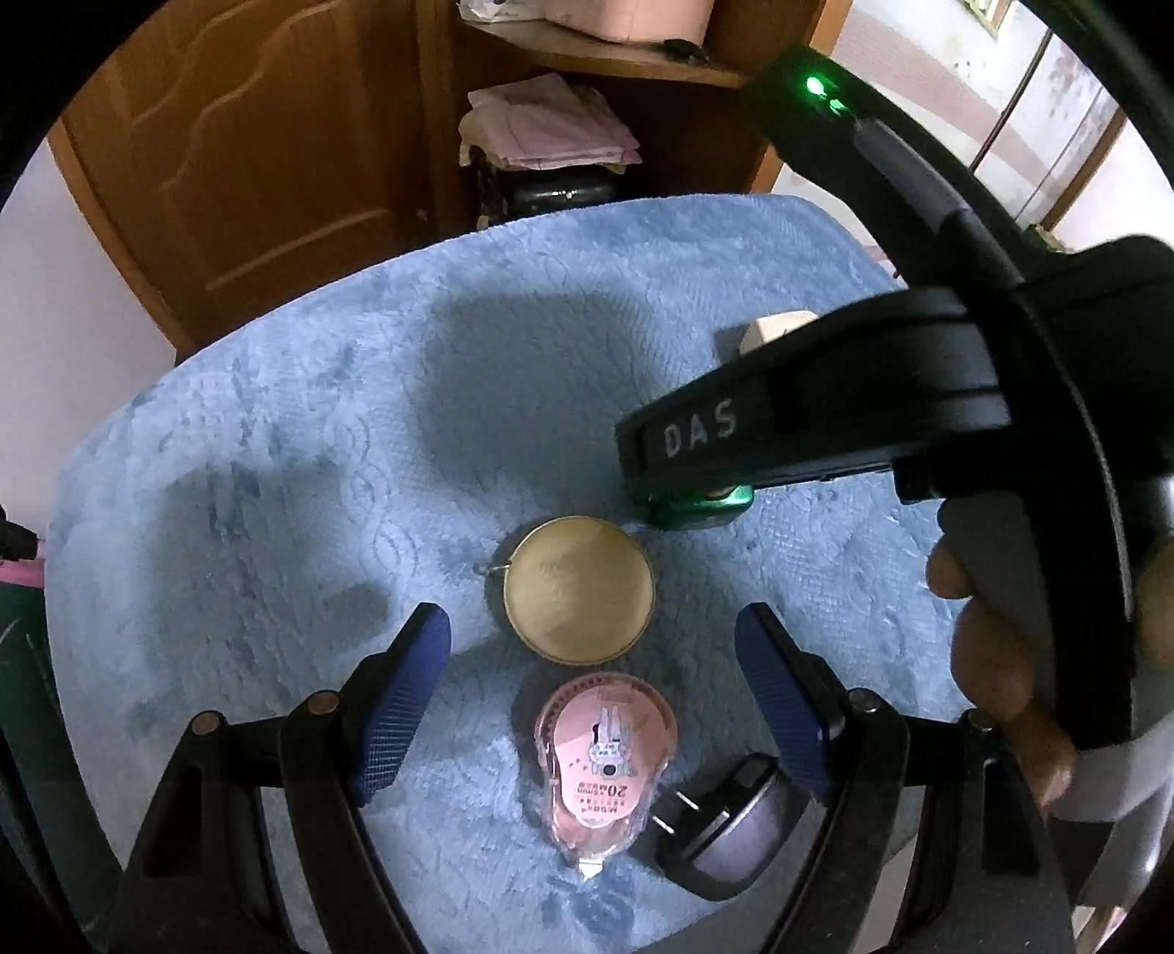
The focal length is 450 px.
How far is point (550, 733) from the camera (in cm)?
13.2
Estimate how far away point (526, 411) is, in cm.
18.8
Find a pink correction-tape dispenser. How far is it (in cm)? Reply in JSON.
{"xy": [604, 764], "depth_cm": 12.8}
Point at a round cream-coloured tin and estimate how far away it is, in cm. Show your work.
Location: (579, 591)
Opposite edges: (525, 536), (632, 645)
Size in the image = sqrt((632 - 525)^2 + (645 - 536)^2) = 153 px
Real size: about 5.2 cm
Distance = focal length * real size / size in the image = 450 * 5.2 / 153 = 15.3 cm
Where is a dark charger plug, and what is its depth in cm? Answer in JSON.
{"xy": [723, 829], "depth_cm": 11.7}
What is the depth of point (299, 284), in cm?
92.6
